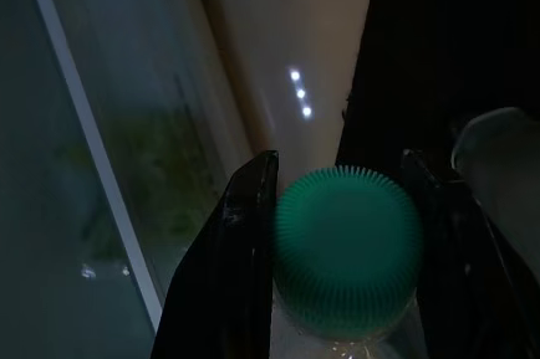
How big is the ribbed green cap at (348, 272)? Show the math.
True span ≈ 3.1 cm
Edges: (348, 167), (348, 339)
Span in pixels = 339 − 167 = 172 px
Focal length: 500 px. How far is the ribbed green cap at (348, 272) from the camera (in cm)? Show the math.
Depth = focal length × true span ÷ span in pixels = 500 × 3.1 ÷ 172 = 9.0 cm
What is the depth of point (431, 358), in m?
0.09
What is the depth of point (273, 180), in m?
0.10
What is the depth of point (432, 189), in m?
0.09
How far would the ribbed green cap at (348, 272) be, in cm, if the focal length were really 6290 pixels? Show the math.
Depth = focal length × true span ÷ span in pixels = 6290 × 3.1 ÷ 172 = 113.4 cm
